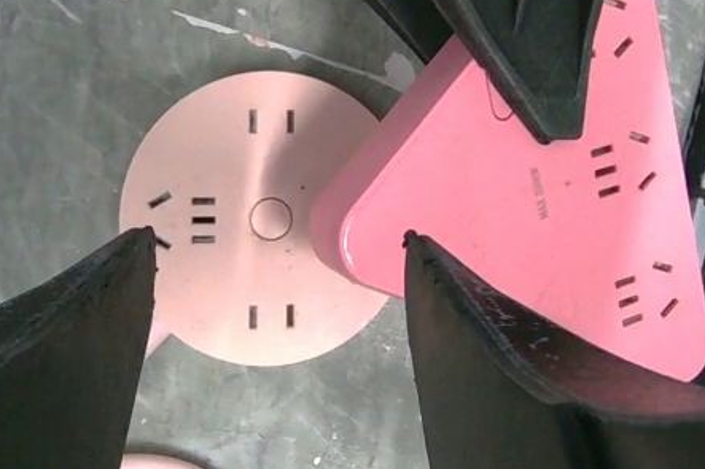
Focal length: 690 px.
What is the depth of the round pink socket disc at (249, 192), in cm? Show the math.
Real size: about 9.8 cm
Endpoints: (243, 74), (258, 365)
Size in pixels = sqrt((258 - 243)^2 + (365 - 74)^2) = 291 px
Depth = focal length * real size / size in pixels = 690 * 9.8 / 291 = 23.2 cm
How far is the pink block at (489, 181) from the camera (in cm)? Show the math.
Real size: about 11.5 cm
Endpoints: (313, 211), (678, 149)
Size in pixels = sqrt((678 - 313)^2 + (211 - 149)^2) = 370 px
Depth = focal length * real size / size in pixels = 690 * 11.5 / 370 = 21.4 cm
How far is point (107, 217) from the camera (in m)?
0.251
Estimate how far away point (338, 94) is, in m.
0.236
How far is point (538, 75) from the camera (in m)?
0.189
